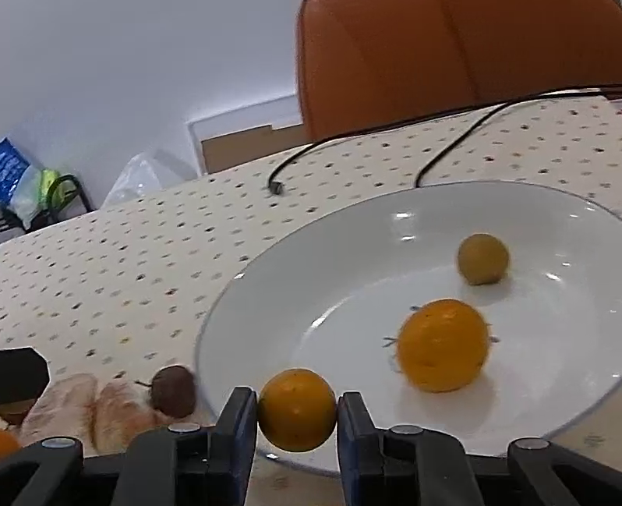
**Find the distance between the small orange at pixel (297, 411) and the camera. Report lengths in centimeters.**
Roughly 12.1 centimeters.

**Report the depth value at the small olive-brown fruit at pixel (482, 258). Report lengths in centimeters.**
Its depth is about 28.1 centimeters.

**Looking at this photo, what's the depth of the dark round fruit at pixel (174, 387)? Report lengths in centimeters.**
Roughly 27.1 centimeters from the viewpoint.

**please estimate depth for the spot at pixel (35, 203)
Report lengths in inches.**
The depth is 70.9 inches.

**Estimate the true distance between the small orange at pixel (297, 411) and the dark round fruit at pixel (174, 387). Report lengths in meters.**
The distance is about 0.165 meters.

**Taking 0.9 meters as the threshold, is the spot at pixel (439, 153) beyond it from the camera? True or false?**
False

